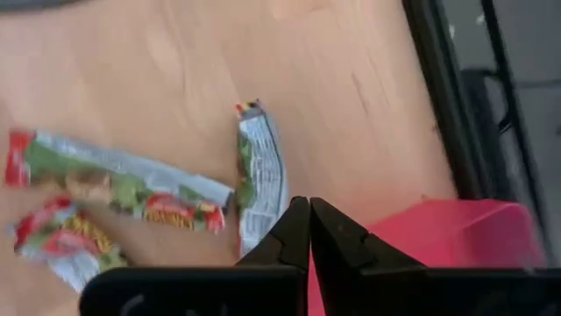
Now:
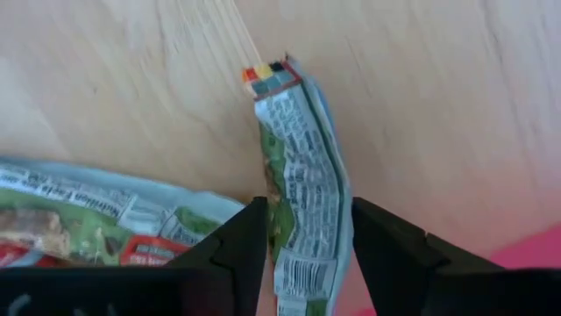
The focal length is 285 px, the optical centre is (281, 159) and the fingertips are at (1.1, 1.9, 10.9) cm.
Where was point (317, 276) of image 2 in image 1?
[266, 224]
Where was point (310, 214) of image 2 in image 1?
[264, 187]
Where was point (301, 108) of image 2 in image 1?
[263, 126]
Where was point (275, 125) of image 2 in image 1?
[249, 134]
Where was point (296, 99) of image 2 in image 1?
[261, 121]
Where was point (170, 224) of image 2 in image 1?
[175, 191]
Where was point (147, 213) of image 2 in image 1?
[162, 183]
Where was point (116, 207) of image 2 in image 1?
[144, 177]
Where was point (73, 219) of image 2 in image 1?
[117, 180]
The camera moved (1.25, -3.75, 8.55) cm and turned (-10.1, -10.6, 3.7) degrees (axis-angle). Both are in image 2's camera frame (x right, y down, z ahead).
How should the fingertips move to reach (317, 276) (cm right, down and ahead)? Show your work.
In image 1: (266, 224)
Lens distortion: small
Corrected for the turn = (266, 224) rotated by (10.1, 10.6, -3.7) degrees = (321, 172)
Parallax in y = 172 - 276 = -104 px
Pixels from centre = 172 - 159 = 13 px
Depth = (focal length · move down - pixels from centre · move ahead) / parallax = (285 · (-3.75) - 13 · 8.55) / (-104) = (-1068.75 - 111.15) / (-104) = -1179.9 / (-104) = 11.3 cm
Right of the camera = (x - centre x) · depth / focal length = (317 - 281) · 11.3 / 285 = 1.4 cm
Down from the camera = (y - centre y) · depth / focal length = (276 - 159) · 11.3 / 285 = 4.6 cm
Offset = (right, down, depth) - fingertips = (1.4, 4.6, 11.3) - (1.1, 1.9, 10.9) = (0.3, 2.7, 0.4) cm
Between the fingers? no
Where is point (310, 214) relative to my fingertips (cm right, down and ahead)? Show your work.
In image 1: (264, 187)
Lens distortion: small
Corrected for the turn = (264, 187) rotated by (10.1, 10.6, -3.7) degrees = (317, 136)
Parallax in y = 136 - 214 = -78 px
Pixels from centre = 136 - 159 = -23 px
Depth = (focal length · move down - pixels from centre · move ahead) / parallax = (285 · (-3.75) - (-23) · 8.55) / (-78) = (-1068.75 - (-196.65)) / (-78) = -872.1 / (-78) = 11.2 cm
Right of the camera = (x - centre x) · depth / focal length = (310 - 281) · 11.2 / 285 = 1.1 cm
Down from the camera = (y - centre y) · depth / focal length = (214 - 159) · 11.2 / 285 = 2.2 cm
Offset = (right, down, depth) - fingertips = (1.1, 2.2, 11.2) - (1.1, 1.9, 10.9) = (0.0, 0.3, 0.3) cm
Between the fingers? yes
